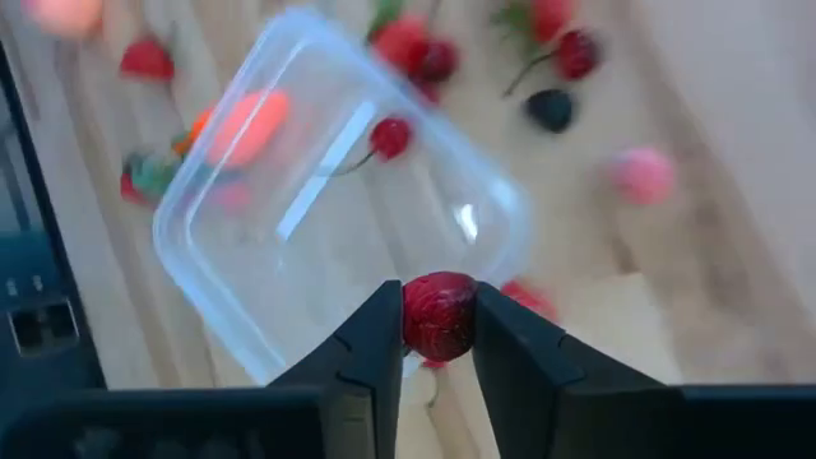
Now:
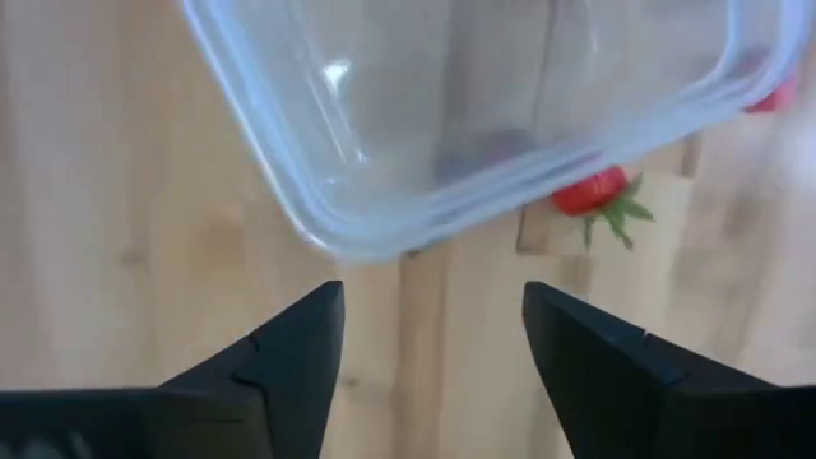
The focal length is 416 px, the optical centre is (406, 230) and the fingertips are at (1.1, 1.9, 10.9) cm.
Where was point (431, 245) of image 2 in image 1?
[437, 393]
